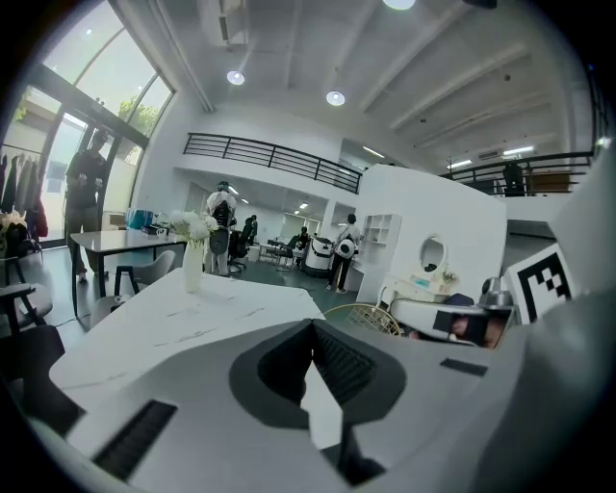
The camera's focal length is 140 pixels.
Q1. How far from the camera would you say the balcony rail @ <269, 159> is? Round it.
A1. 399 cm

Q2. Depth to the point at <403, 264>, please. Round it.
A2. 239 cm

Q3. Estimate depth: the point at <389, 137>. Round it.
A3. 446 cm

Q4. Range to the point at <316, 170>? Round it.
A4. 426 cm

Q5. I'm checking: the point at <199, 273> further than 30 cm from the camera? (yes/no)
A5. yes

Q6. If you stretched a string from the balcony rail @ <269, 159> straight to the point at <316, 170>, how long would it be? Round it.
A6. 148 cm

